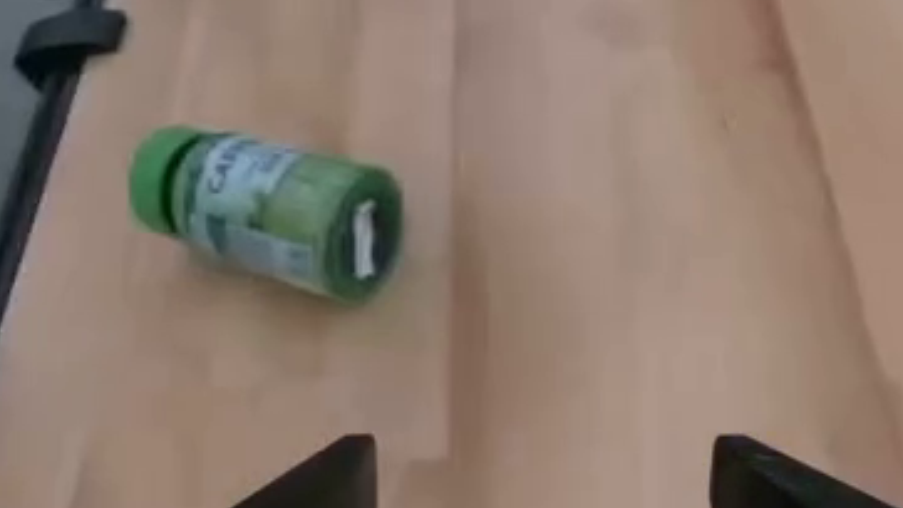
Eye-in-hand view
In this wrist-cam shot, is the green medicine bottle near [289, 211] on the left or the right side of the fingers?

Left

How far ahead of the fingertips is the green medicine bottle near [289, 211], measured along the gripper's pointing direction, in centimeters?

17.0 cm

